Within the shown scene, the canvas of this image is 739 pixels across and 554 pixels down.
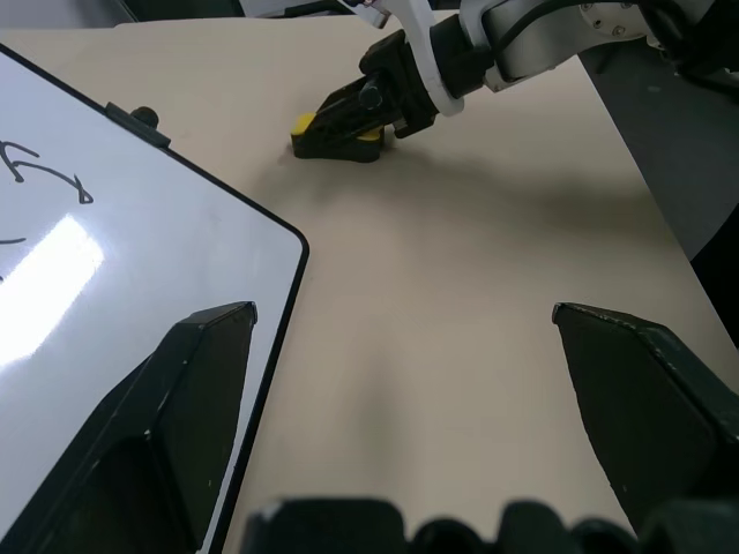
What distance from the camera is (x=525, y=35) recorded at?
27.9 centimetres

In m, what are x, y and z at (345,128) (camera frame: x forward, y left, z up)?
(0.351, 0.018, 0.116)

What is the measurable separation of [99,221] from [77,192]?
0.014 meters

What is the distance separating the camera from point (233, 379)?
0.294 feet

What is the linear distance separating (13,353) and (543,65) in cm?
31.3

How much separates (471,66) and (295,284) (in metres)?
0.181

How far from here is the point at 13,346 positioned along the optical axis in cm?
14.2

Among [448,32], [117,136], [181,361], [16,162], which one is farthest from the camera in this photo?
[448,32]

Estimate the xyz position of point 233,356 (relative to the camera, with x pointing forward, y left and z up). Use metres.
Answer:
(0.090, 0.027, -0.015)

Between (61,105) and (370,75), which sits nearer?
(61,105)

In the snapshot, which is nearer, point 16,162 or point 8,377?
point 8,377

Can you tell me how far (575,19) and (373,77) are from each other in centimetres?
13.1

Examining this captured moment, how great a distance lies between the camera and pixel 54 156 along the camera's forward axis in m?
0.181

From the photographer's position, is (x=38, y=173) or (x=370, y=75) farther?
(x=370, y=75)

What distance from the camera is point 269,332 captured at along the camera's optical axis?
247mm

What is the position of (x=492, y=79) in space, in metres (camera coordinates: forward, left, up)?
(0.302, -0.082, 0.134)

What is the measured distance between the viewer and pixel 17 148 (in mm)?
171

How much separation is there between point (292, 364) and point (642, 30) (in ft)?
0.912

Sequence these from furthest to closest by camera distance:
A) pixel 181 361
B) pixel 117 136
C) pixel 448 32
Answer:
1. pixel 448 32
2. pixel 117 136
3. pixel 181 361

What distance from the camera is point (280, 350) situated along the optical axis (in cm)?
25.3

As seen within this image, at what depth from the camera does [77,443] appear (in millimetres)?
59

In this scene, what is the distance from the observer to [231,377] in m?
0.088

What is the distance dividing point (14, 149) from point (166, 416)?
0.548 feet
